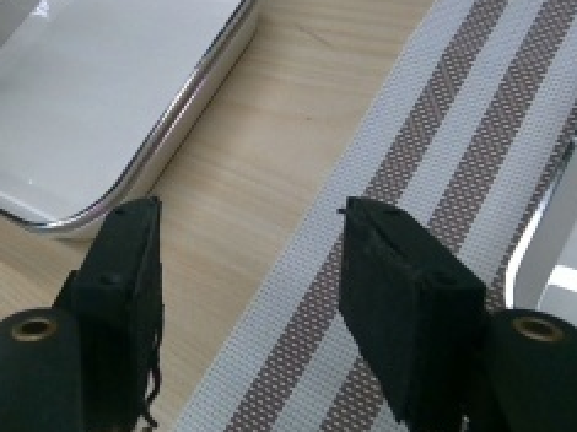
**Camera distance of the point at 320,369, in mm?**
157

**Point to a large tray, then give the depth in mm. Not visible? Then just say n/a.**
79,82, 242 mm

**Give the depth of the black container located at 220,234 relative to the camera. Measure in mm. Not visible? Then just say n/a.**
n/a

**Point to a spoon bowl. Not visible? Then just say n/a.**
n/a

